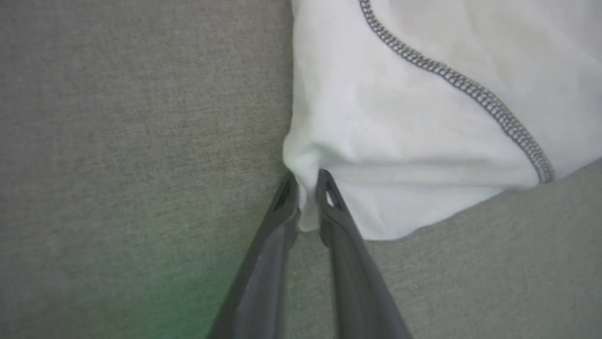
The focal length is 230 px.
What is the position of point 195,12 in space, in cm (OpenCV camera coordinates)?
(-5.0, -7.1, 10.9)

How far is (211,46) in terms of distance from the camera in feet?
0.353

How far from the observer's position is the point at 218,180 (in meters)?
0.100

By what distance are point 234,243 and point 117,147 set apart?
0.212 feet

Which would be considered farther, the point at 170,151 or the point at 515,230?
the point at 515,230

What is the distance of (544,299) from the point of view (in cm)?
13.6

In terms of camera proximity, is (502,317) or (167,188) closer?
(167,188)

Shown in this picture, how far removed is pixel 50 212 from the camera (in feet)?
0.283

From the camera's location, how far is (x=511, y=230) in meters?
0.134

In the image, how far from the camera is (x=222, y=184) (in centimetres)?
9.9

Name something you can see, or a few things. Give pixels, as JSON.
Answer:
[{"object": "garment", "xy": [423, 141]}]

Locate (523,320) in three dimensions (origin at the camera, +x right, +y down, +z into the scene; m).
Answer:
(0.137, 0.097, 0.131)

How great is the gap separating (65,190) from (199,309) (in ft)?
0.238

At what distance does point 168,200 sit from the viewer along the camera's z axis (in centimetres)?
9.6

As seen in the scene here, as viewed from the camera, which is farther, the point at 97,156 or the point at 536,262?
the point at 536,262

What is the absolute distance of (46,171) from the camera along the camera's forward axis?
89 millimetres

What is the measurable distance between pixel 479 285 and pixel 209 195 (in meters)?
0.152

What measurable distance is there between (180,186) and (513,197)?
0.612 feet
